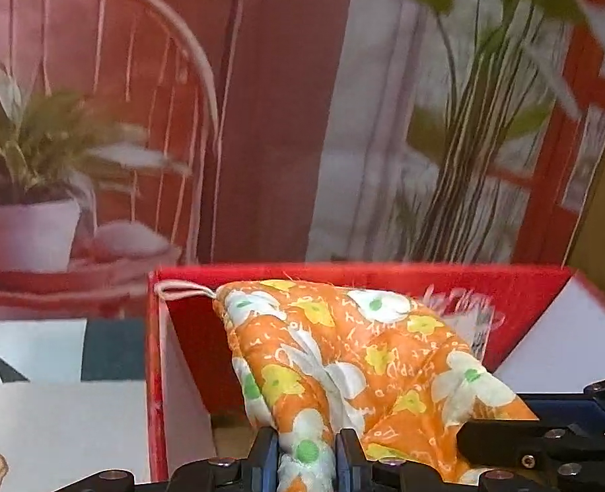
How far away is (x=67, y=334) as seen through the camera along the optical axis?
0.410 metres

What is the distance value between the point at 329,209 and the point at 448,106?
183mm

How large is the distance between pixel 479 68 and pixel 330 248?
281 millimetres

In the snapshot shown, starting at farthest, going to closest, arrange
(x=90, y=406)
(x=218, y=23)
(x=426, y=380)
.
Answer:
(x=218, y=23) → (x=90, y=406) → (x=426, y=380)

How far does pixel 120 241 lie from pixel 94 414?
0.248 metres

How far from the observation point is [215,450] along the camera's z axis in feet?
0.968

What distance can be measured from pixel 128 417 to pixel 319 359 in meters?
0.220

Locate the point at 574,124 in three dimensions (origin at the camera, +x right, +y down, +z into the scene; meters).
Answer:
(0.359, -0.174, 0.575)

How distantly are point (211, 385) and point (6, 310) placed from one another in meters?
0.388

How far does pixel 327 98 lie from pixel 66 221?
0.311 m

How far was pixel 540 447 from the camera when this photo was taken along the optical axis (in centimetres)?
15.0

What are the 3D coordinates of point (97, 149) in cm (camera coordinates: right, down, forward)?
(-21.0, -10.5, 47.6)

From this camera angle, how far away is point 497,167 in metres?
0.587

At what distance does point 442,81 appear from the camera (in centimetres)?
51.9

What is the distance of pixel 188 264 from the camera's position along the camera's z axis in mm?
568

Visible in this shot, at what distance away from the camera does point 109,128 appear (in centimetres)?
46.8

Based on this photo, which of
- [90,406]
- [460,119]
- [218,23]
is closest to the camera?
[90,406]

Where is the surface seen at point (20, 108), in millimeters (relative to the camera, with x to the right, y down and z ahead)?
(-283, -150, 431)

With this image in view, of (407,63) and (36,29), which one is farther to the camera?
(407,63)

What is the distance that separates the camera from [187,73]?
18.12 inches

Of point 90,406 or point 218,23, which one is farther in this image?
point 218,23

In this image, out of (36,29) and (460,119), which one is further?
(460,119)

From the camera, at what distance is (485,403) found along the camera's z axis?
0.183m
